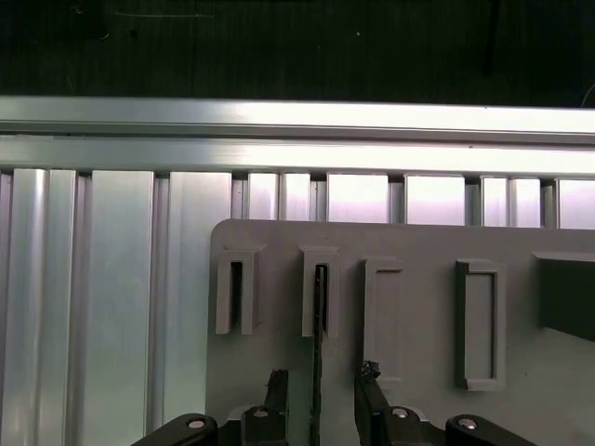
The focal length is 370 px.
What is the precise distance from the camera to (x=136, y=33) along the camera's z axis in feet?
3.314

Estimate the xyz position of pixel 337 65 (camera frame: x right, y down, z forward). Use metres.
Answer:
(0.113, -0.451, 1.017)

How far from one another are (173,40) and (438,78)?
0.744 metres

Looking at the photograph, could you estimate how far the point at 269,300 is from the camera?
0.580 feet

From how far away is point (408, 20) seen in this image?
103.1 cm

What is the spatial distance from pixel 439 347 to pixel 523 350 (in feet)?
0.138

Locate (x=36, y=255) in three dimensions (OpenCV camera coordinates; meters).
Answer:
(-0.130, 0.014, 0.182)

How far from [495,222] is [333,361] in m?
0.108

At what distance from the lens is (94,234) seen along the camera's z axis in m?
0.183

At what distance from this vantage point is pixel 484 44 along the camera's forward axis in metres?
1.033

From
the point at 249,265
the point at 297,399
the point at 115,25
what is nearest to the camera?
the point at 249,265

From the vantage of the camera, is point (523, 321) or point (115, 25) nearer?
point (523, 321)

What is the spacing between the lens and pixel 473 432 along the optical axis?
4.04 inches

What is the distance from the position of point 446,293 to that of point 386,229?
0.139ft

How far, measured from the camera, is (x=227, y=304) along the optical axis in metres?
0.155

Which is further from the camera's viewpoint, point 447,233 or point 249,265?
point 447,233

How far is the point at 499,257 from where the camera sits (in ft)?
0.589

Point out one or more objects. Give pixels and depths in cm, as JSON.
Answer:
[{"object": "grey holder", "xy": [280, 243], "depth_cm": 17.8}]
